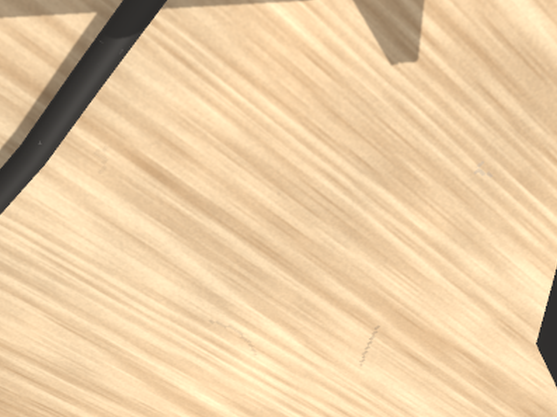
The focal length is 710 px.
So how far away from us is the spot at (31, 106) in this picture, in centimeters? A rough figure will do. 13
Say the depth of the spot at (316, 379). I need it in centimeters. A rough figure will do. 17
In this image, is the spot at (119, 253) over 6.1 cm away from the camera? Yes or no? yes
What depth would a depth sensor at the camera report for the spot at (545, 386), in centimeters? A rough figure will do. 18
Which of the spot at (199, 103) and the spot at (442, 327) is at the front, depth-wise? spot at (199, 103)
